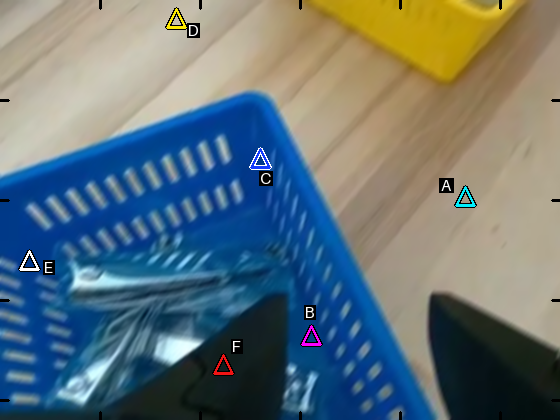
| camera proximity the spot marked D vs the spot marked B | spot marked B |
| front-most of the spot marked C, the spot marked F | spot marked F |
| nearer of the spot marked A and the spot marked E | spot marked E |
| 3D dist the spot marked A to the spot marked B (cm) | 9 |
